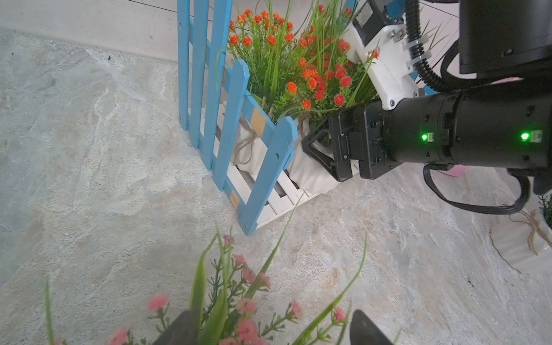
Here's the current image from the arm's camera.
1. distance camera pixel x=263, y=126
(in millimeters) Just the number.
205
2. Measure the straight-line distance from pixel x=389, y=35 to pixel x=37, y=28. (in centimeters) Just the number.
54.5
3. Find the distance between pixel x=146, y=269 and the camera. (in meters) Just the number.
0.240
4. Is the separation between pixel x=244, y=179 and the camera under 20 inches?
Yes.
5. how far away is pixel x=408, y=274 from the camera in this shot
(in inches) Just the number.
13.0
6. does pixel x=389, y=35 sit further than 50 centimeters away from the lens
No.
